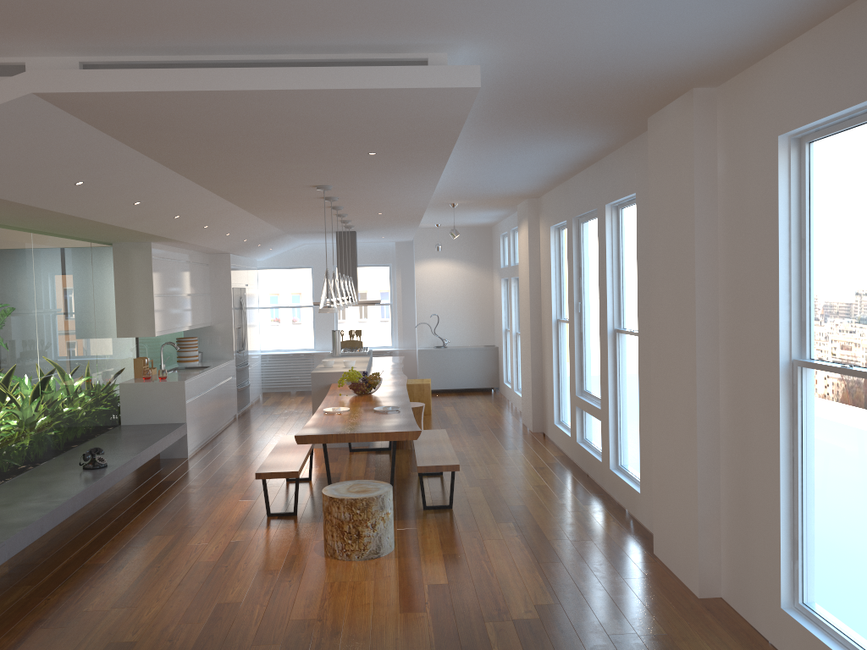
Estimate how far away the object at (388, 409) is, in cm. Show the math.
Edge pixels: (374, 409), (400, 409)
Real size ≈ 21.8 cm
Apparent size = 400 − 374 = 26 px
Focal length ≈ 750 px
Distance = focal length × real size / apparent size = 750 × 21.8 / 26 = 628.8 cm
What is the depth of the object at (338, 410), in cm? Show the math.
Edge pixels: (323, 410), (349, 410)
Real size ≈ 22.2 cm
Apparent size = 349 − 323 = 26 px
Distance = focal length × real size / apparent size = 750 × 22.2 / 26 = 640.4 cm
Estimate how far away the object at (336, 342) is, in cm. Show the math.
Edge pixels: (336, 329), (336, 356)
Real size ≈ 35.7 cm
Apparent size = 356 − 329 = 27 px
Distance = focal length × real size / apparent size = 750 × 35.7 / 27 = 991.7 cm
